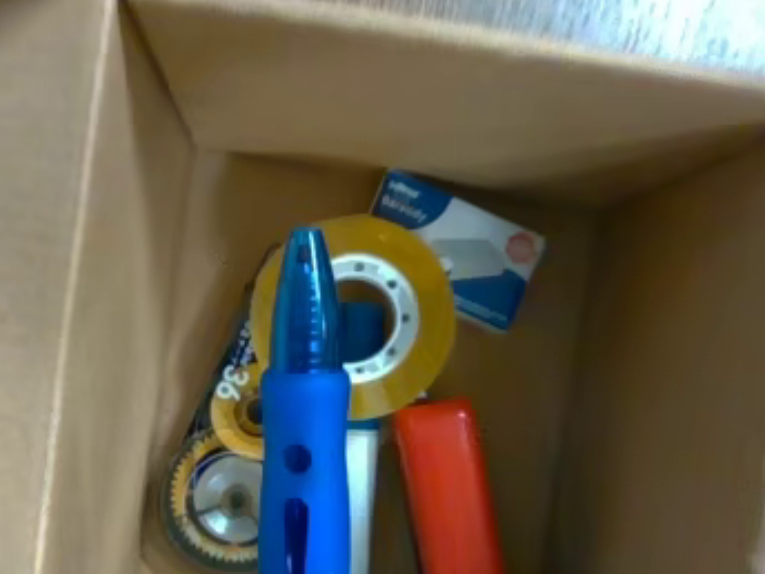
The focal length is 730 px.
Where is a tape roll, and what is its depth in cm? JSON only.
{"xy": [234, 408], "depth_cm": 21.2}
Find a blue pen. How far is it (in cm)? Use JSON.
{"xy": [303, 537], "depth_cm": 8.4}
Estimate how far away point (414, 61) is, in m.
0.13
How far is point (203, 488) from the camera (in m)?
0.22
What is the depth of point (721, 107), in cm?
13.4
